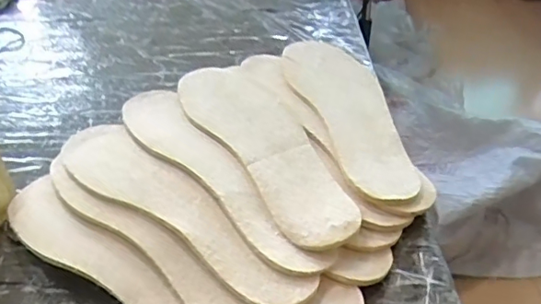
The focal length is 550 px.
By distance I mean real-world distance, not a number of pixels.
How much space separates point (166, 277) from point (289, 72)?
0.282 m

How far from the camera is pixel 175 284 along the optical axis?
1.283 feet

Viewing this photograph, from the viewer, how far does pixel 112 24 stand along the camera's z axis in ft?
2.340

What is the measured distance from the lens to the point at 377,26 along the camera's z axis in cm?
181.3

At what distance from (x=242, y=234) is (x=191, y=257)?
4.1cm

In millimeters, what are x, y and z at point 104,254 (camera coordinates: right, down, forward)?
(-124, 77, 410)

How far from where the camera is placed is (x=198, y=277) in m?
0.393

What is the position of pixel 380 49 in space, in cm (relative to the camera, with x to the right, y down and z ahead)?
(36.2, -33.8, 180.6)

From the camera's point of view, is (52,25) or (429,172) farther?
(429,172)

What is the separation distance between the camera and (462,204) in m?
1.257

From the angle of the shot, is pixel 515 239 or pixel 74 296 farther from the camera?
pixel 515 239

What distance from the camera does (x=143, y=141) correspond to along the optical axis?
488 mm

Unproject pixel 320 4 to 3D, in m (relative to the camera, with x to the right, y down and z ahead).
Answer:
(0.068, -0.199, 0.738)

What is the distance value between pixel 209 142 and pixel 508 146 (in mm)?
1144

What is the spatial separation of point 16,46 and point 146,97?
0.230 m

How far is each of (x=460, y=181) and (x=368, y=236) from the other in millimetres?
1001

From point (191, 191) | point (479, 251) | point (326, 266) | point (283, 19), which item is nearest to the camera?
point (326, 266)

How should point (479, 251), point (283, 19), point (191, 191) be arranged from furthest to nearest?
point (479, 251) > point (283, 19) > point (191, 191)

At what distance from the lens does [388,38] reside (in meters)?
1.824

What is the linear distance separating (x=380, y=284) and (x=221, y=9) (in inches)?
18.03

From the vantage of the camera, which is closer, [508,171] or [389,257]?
[389,257]

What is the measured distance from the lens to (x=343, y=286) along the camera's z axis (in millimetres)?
400

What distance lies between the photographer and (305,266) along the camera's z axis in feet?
1.294
